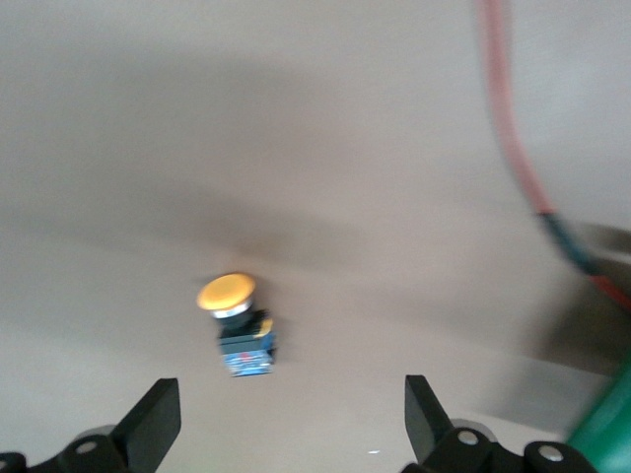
Query: Identify whichever of pixel <473, 443> and pixel <141, 385> lies farther from the camera.
Result: pixel <141, 385>
Query: Given pixel <144, 439> and pixel <264, 278>, return the one closer to the camera.
Result: pixel <144, 439>
Query: Pixel <388, 277> further away than pixel <500, 81>? Return a boolean.
Result: True
